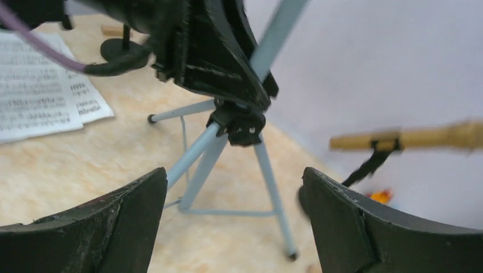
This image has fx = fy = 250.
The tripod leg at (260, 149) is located 13.3 centimetres from the end effector's fingertips.
